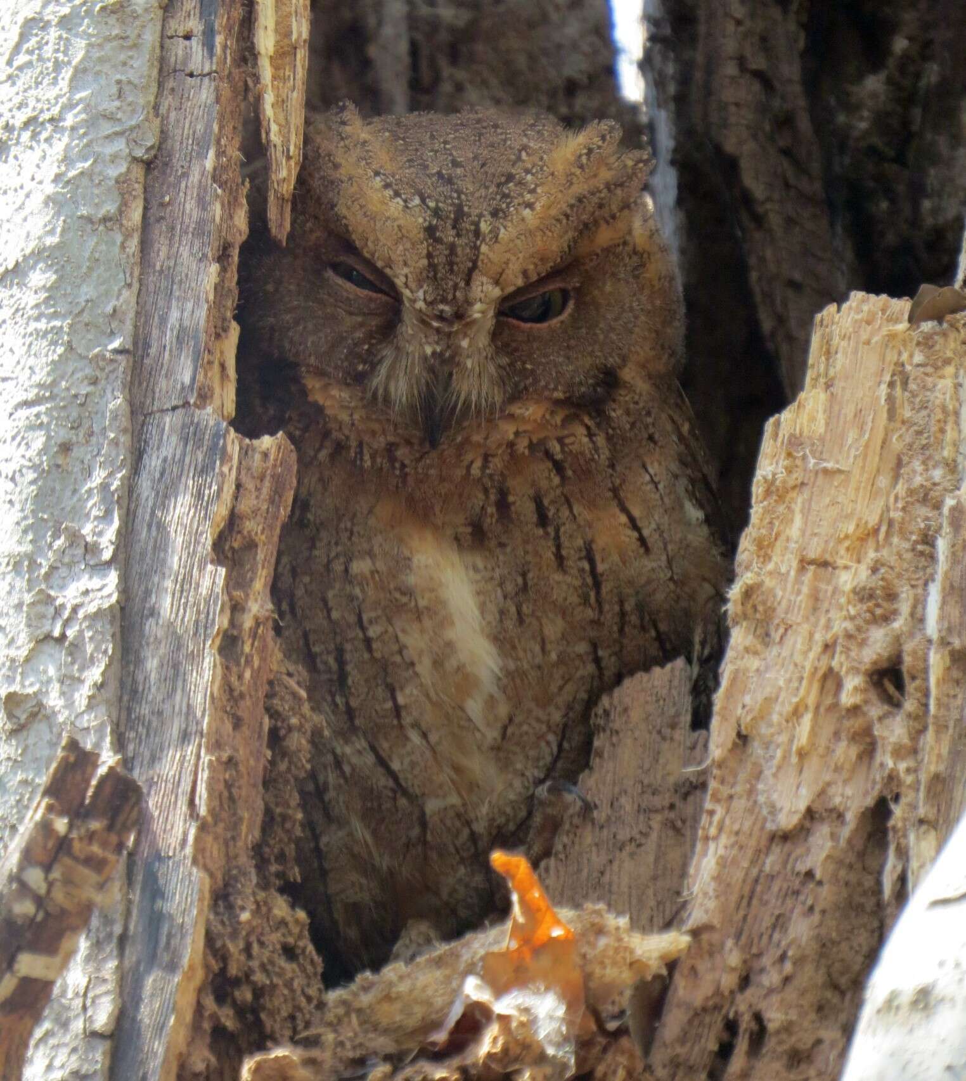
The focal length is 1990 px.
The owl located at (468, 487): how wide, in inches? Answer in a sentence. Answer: For the owl located at (468, 487), the width is 4.1 inches.
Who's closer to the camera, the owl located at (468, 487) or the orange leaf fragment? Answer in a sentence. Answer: Between the orange leaf fragment and the owl located at (468, 487), the nearer to the camera turns out to be the orange leaf fragment.
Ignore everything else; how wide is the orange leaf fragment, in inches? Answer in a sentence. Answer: To fit around the orange leaf fragment, the fingers should spread 0.6 inches.
